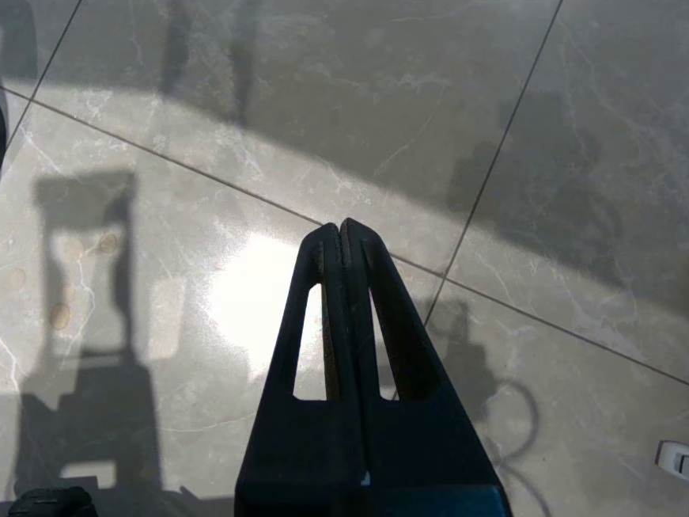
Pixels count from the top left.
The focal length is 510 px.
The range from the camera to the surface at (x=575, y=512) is 24 inches.
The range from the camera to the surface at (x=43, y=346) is 24 inches.
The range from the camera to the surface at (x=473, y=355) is 25 inches.
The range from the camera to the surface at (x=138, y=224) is 25 inches.
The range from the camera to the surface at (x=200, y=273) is 25 inches.
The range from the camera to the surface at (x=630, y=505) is 24 inches.
